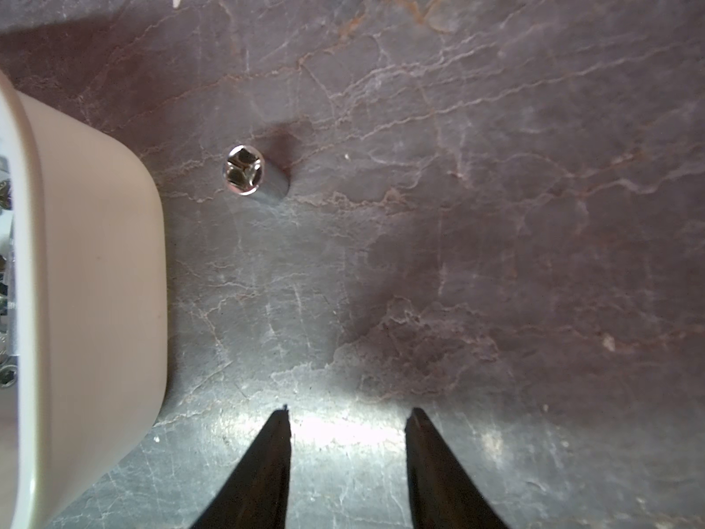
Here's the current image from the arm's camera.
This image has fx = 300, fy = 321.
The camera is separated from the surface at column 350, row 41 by 12.7 cm.
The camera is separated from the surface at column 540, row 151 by 11.7 cm.
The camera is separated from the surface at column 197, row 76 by 13.8 cm.
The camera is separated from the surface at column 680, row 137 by 11.0 cm.
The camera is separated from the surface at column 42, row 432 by 7.8 cm.
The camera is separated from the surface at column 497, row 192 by 11.9 cm.
